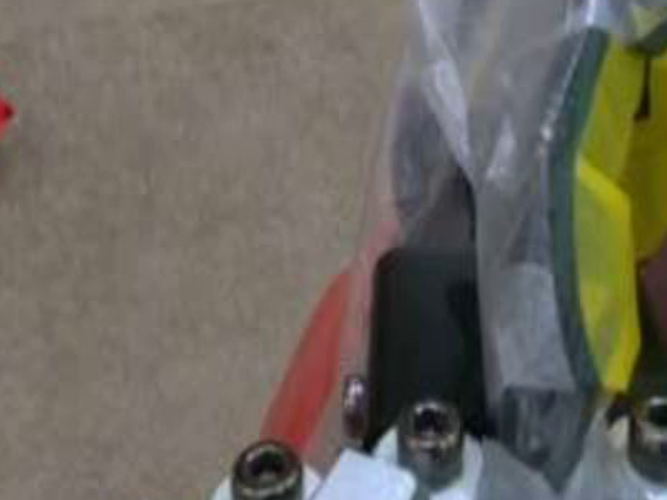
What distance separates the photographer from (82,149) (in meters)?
0.58

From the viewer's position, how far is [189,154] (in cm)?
59.1

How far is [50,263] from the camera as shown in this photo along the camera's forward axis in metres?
0.54

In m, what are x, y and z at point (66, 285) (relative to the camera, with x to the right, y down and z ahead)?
(-0.166, 0.016, 0.533)

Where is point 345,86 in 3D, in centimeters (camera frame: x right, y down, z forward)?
(1.1, -9.6, 64.3)

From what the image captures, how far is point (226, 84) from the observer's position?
0.62m

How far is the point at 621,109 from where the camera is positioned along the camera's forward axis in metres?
0.13

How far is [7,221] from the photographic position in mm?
544

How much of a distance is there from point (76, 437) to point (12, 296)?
8.2 centimetres

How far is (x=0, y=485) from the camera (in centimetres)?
47.7

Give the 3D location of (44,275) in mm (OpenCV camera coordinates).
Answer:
(-179, 12, 533)

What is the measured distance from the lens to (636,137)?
13.6 cm

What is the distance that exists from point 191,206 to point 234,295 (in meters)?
0.06

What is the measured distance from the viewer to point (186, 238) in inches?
22.11

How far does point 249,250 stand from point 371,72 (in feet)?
0.53
